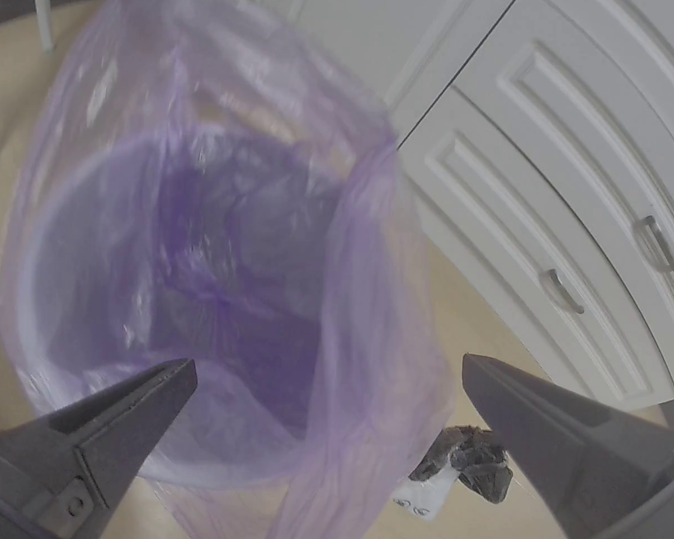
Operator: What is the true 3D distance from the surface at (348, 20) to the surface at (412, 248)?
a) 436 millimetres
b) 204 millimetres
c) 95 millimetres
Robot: a
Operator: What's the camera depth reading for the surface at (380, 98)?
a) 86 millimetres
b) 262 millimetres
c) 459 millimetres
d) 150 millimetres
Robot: c
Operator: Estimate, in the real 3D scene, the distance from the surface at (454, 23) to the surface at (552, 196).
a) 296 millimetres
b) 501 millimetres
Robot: a
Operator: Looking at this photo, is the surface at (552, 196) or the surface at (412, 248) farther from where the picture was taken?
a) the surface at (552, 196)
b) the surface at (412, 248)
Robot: b
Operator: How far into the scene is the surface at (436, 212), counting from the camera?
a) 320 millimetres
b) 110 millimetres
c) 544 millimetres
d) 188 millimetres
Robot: c
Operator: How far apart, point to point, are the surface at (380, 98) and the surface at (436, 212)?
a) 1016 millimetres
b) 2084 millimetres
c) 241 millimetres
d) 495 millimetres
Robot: c
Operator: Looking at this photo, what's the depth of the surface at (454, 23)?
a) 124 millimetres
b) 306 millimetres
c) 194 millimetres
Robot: b
